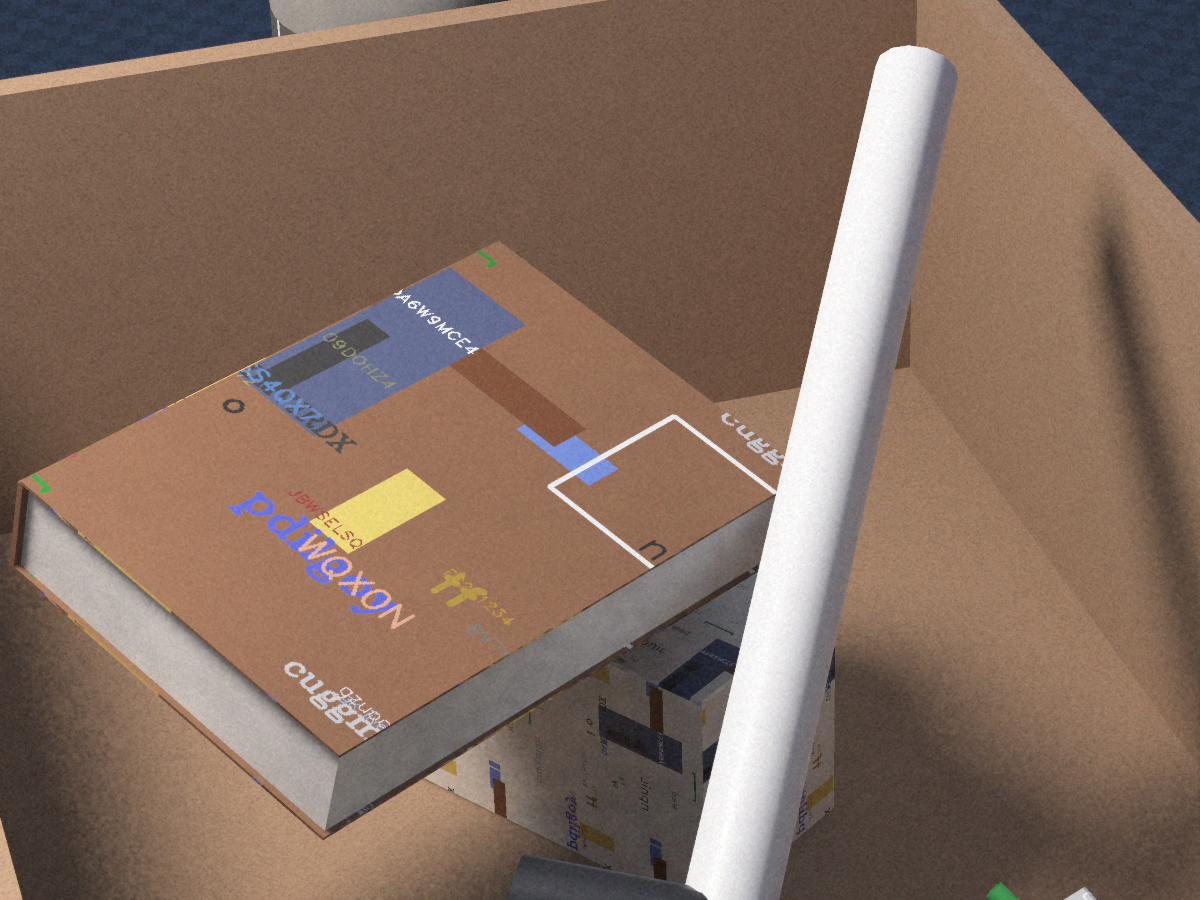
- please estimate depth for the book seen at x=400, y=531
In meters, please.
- Around 1.022 m.
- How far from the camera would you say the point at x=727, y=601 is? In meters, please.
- Around 1.126 m.
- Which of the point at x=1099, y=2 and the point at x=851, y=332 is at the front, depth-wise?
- The point at x=851, y=332.
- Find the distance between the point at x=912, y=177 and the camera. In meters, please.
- Around 1.097 m.
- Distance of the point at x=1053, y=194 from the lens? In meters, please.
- Around 1.214 m.
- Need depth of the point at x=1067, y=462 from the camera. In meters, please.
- Around 1.245 m.
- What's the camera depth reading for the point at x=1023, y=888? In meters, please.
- Around 1.133 m.
